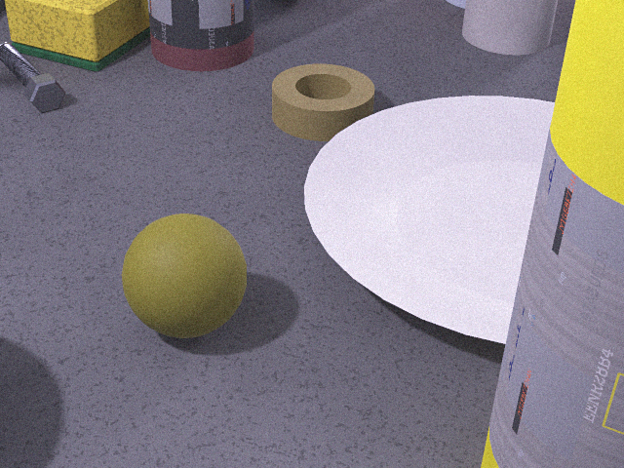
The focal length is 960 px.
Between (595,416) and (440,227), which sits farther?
(440,227)

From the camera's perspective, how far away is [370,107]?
541 mm

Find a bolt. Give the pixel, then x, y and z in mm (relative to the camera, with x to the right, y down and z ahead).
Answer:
(34, 82), at (-157, -86, 541)

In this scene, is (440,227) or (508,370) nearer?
(508,370)

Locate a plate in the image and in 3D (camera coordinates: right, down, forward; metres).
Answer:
(435, 205), at (0.062, -0.014, 0.479)

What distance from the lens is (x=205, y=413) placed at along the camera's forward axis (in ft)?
1.197

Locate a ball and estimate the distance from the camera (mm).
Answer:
(184, 275), 367 mm

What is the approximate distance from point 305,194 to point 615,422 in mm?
232

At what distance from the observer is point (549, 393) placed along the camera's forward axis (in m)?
0.261

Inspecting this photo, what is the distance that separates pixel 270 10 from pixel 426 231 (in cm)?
28.5

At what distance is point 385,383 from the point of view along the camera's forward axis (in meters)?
0.381

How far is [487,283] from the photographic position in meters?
0.429

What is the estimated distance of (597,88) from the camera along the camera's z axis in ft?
0.706

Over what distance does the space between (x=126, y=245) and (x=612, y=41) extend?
0.954 ft

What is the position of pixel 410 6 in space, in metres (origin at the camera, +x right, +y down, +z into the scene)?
(0.072, -0.166, 0.697)

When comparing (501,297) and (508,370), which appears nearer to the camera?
(508,370)

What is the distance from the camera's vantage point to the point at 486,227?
1.524 ft

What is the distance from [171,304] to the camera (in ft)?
1.211

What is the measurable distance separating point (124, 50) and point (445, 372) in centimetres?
33.4

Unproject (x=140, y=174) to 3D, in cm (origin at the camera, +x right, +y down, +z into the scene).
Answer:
(-9.0, -3.1, 50.1)
